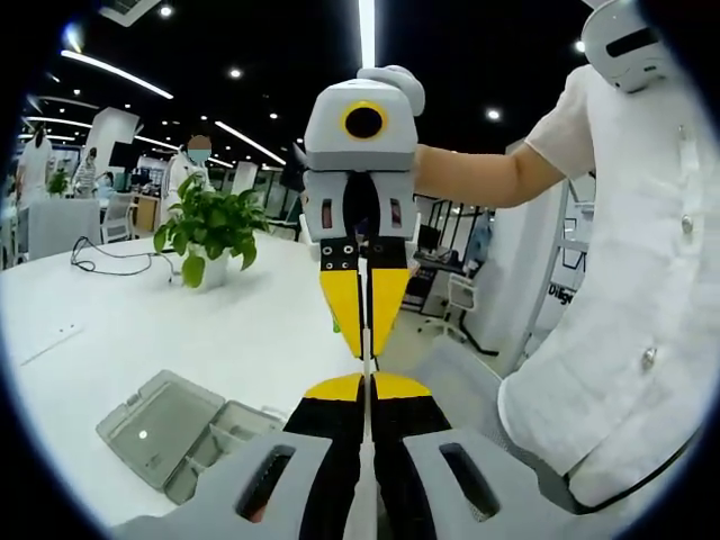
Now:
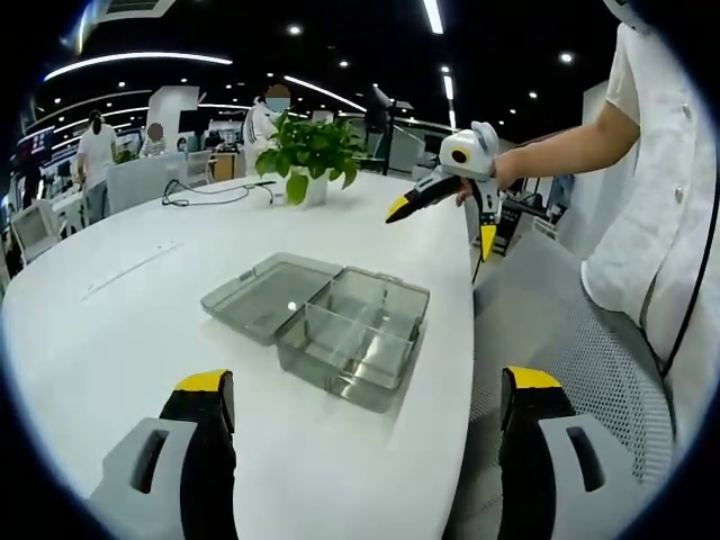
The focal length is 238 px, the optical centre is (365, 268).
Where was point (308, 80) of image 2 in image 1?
[238, 128]
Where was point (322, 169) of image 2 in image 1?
[220, 249]
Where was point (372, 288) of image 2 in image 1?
[258, 423]
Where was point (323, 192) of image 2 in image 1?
[222, 273]
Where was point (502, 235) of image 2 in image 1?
[417, 294]
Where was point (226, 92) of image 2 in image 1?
[162, 129]
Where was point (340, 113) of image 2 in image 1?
[264, 166]
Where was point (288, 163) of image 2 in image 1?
[186, 240]
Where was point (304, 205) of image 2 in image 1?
[202, 287]
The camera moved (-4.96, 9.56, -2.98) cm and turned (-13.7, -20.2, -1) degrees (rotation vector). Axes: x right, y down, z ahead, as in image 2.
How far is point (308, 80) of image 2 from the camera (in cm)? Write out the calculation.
In image 1: (238, 128)
Lens distortion: too large to triangulate
Depth ~ 382.1 cm
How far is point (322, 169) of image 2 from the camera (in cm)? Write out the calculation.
In image 1: (220, 249)
Lens distortion: too large to triangulate
Depth ~ 66.3 cm
